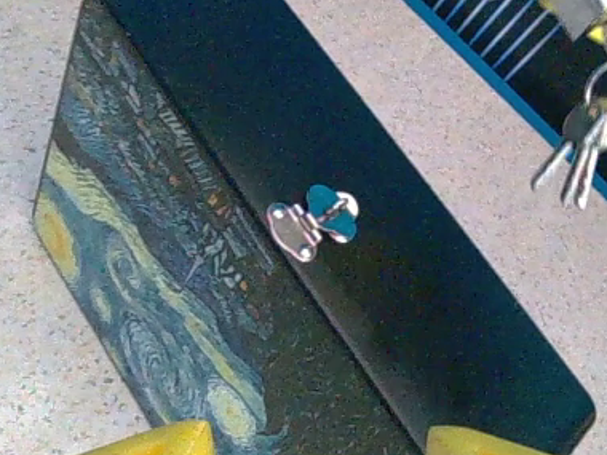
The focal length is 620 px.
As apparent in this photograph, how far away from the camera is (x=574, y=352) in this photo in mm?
499

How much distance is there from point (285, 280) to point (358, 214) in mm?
40

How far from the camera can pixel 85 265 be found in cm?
31.9

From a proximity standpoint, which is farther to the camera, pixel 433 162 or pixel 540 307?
pixel 433 162

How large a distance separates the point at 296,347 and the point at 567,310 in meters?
0.380

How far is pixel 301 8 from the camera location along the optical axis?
0.572 meters

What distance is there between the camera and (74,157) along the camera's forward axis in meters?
0.290

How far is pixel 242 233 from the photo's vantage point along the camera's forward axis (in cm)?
21.7

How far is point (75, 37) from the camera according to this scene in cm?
25.4

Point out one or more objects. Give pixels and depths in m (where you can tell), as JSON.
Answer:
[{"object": "keys", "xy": [579, 150]}, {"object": "small silver latch", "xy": [313, 222], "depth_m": 0.214}]

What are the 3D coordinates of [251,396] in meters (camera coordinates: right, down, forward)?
(-0.021, 0.067, 0.246)

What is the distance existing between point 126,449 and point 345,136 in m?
0.185

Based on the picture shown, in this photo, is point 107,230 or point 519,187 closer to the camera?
point 107,230

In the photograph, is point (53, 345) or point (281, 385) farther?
point (53, 345)

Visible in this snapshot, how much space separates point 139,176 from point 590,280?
0.447 meters

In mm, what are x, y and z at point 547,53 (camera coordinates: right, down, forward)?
(250, -179, 634)

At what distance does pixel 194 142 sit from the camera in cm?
22.1

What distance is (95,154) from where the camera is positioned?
275mm
